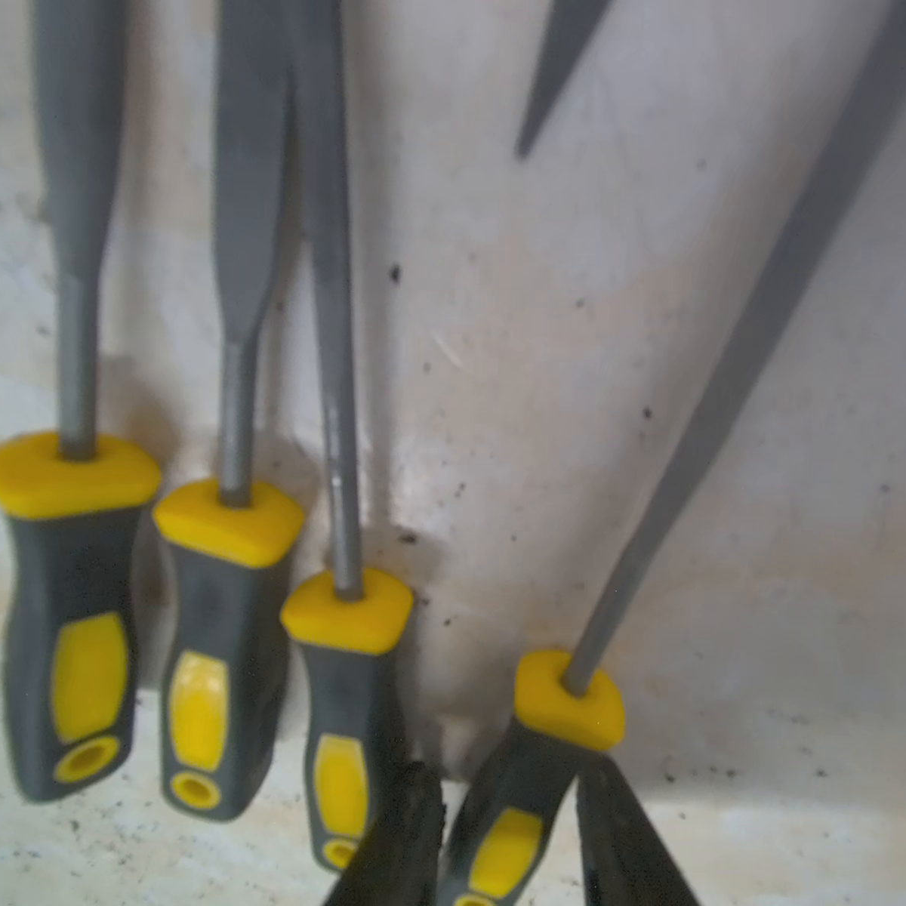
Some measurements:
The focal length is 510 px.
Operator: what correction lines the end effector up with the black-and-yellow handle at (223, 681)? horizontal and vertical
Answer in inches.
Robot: Roughly 1.6 in to the left and 1.3 in up.
